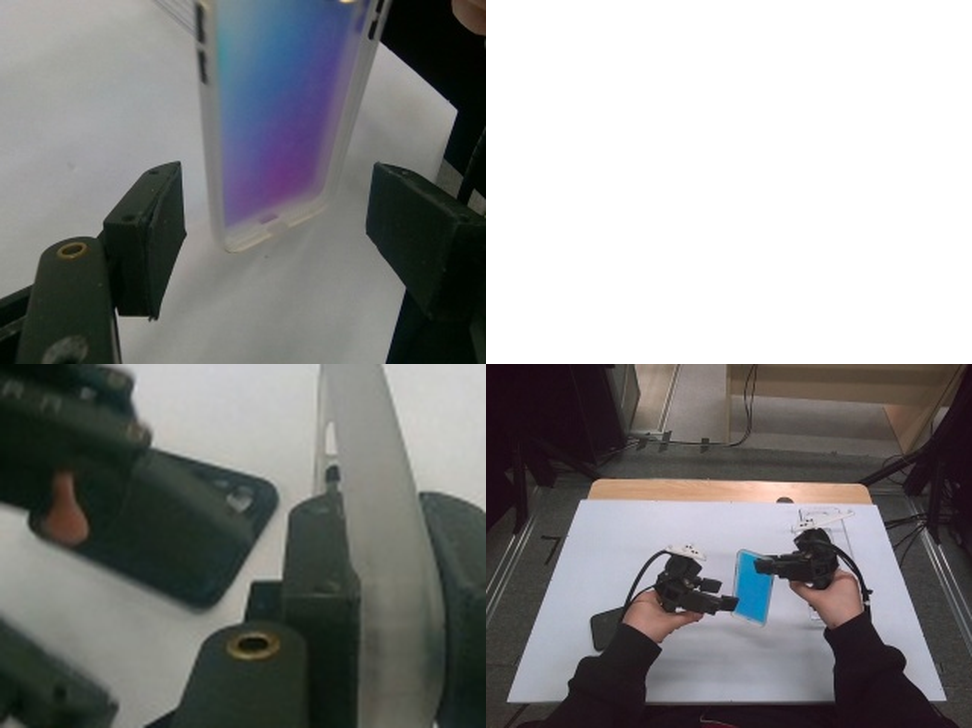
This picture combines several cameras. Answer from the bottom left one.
Q: Does the camera see point [115, 499] at a greater distance than the thin wall @ [377, 606]?
A: yes
Q: Does the camera see point [475, 624] at a greater distance than point [350, 450]?
A: no
Q: Does the camera see point [27, 574] at a greater distance than point [464, 682]?
A: yes
Q: Tell me the distance between the thin wall @ [377, 606] and point [115, 644]. Use cm. Roughly is fine. Digits only.
A: 28
Q: Give an estimate of the distance between point [475, 624] and point [27, 574]. Use cm. Roughly is fine. Digits only.
A: 37
Q: How far from the camera would you say point [289, 388] is, in cm? Roughly is fine. Digits only.
A: 38
Q: Depth of point [115, 644] from the viewer, in cm? Roughly is fine. Digits only.
A: 34
Q: Find the distance between point [115, 499] and point [289, 388]. Use cm. Roughly is fine. Digits only.
A: 22
